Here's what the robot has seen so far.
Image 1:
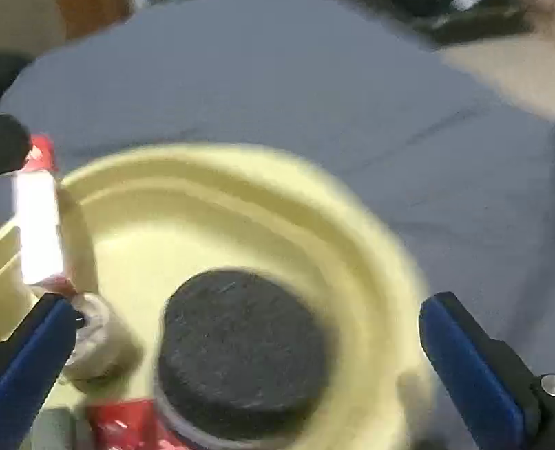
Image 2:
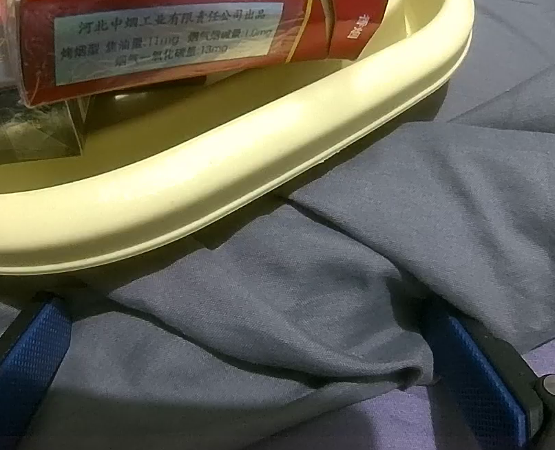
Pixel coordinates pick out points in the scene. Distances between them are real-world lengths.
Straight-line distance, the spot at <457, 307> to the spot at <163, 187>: 7.4 cm.
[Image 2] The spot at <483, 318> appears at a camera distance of 9.7 cm.
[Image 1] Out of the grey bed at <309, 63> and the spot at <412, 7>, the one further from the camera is the spot at <412, 7>.
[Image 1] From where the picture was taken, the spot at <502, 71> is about 130.1 cm away.
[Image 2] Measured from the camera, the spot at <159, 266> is 10.4 cm away.
